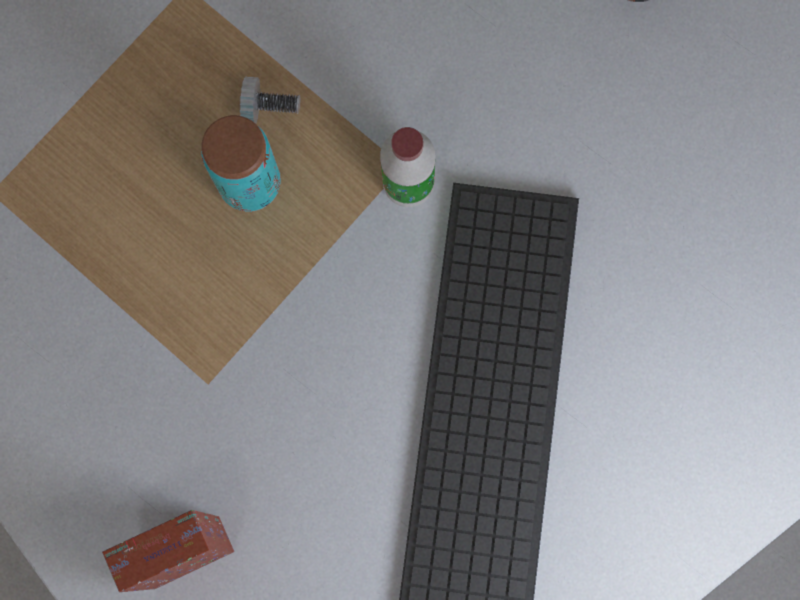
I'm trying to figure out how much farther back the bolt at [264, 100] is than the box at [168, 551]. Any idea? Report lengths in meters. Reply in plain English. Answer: Depth-wise, the bolt at [264, 100] exceeds the box at [168, 551] by 0.22 m.
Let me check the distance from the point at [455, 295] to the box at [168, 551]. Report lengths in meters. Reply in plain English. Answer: The real-world distance between the point at [455, 295] and the box at [168, 551] is approximately 0.39 m.
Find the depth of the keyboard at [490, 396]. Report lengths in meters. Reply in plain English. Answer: The keyboard at [490, 396] sits 1.41 m from the camera.
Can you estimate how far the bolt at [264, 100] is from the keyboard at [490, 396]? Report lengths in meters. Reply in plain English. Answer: The distance of the keyboard at [490, 396] from the bolt at [264, 100] is about 0.38 m.
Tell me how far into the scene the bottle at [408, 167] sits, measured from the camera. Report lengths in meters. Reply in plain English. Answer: The depth at the bottle at [408, 167] is 1.34 m.
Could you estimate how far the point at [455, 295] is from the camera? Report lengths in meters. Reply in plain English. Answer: The distance from the camera to the point at [455, 295] is 1.42 m.
